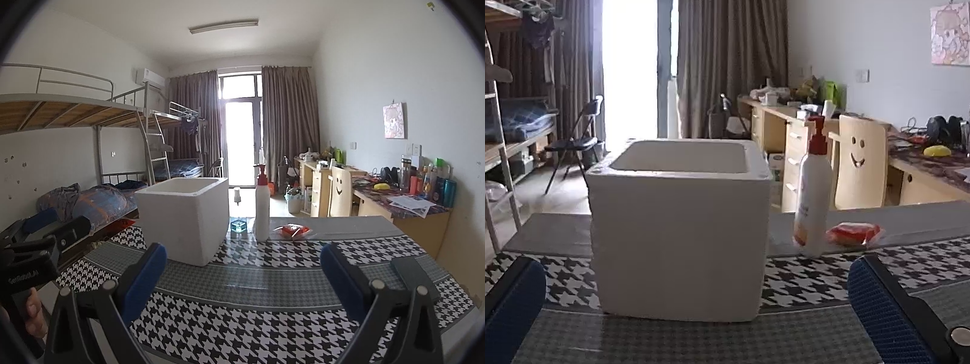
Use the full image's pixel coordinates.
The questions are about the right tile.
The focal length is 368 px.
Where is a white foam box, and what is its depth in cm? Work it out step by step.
Pixel: (682, 231)
Edge pixels: (591, 227), (768, 232)
Size in pixels = sqrt((768 - 591)**2 + (232 - 227)**2) = 177 px
True size ~ 16.8 cm
Depth = focal length * true size / size in pixels = 368 * 16.8 / 177 = 34.9 cm
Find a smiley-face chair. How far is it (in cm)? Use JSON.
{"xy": [860, 166], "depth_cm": 131.7}
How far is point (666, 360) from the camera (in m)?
0.301
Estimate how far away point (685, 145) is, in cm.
48.1
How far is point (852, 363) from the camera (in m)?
0.283
